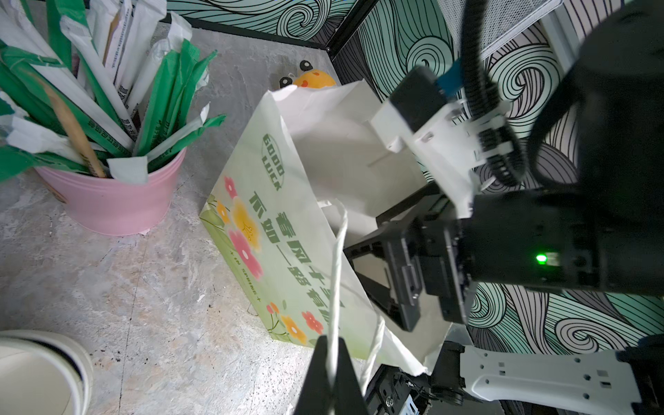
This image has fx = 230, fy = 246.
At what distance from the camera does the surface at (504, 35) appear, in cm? 42.0 centimetres.
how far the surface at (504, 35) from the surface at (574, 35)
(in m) 0.110 metres.
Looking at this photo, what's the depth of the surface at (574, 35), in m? 0.403 metres.
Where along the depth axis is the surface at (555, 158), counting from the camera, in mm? 488 millimetres.
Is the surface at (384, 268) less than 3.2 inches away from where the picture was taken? Nope.
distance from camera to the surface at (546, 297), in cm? 57.2 centimetres.
